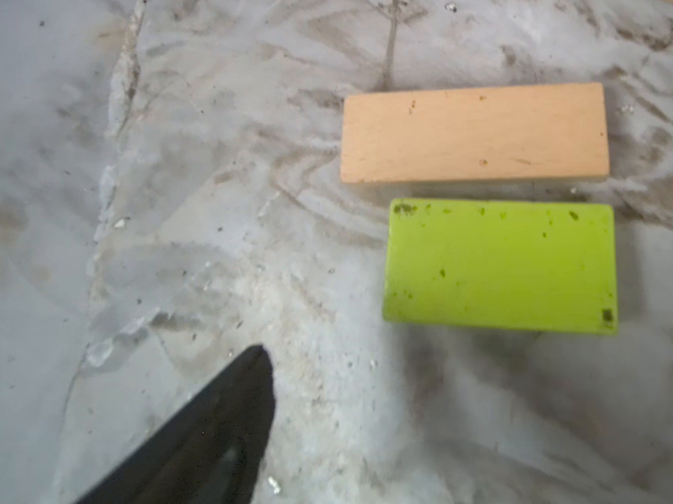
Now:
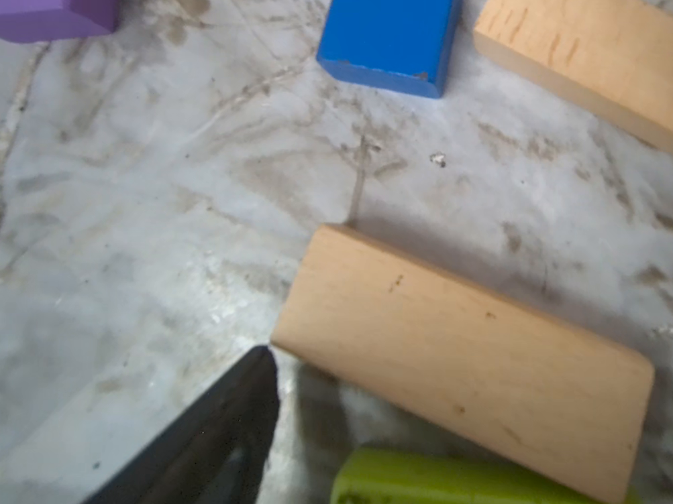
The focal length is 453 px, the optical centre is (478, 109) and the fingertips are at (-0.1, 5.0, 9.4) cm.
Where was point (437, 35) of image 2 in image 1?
out of view
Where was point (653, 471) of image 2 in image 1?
[620, 203]
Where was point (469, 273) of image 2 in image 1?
[477, 82]
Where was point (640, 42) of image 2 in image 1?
out of view
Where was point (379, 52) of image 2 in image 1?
out of view
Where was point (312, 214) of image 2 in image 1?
[360, 52]
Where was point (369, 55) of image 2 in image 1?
out of view
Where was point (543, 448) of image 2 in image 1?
[547, 160]
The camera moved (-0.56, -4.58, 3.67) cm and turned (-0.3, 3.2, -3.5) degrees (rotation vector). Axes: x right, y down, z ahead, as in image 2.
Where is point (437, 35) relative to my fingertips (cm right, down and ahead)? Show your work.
Same point in image 1: out of view, so can't triangulate
Depth: about 10.6 cm
Right of the camera = (x - centre x) * depth / focal length = (437 - 478) * 10.6 / 453 = -1.0 cm
Down from the camera = (y - centre y) * depth / focal length = (35 - 109) * 10.6 / 453 = -1.7 cm
From the fingertips = (right, down, depth) - fingertips = (-1.0, -1.7, 10.6) - (-0.1, 5.0, 9.4) = (-0.9, -6.7, 1.2) cm
Between the fingers? no
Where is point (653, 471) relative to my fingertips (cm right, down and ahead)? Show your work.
Same point in image 1: (620, 203)
Lens distortion: small
With the camera's turn undone = (620, 203) rotated by (0.3, -3.2, 3.5) degrees = (587, 207)
Disparity in y = 207 - 471 = -264 px
Pixels from centre = 207 - 109 = 98 px
Depth = (focal length * move down - pixels from centre * move ahead) / disparity = (453 * (-4.58) - 98 * 3.67) / (-264) = (-2074.74 - 359.66) / (-264) = -2434.4 / (-264) = 9.2 cm
Right of the camera: about 3.6 cm
Down from the camera: about 6.9 cm
From the fingertips = (right, down, depth) - fingertips = (3.6, 6.9, 9.2) - (-0.1, 5.0, 9.4) = (3.7, 1.9, -0.2) cm
Between the fingers? maybe
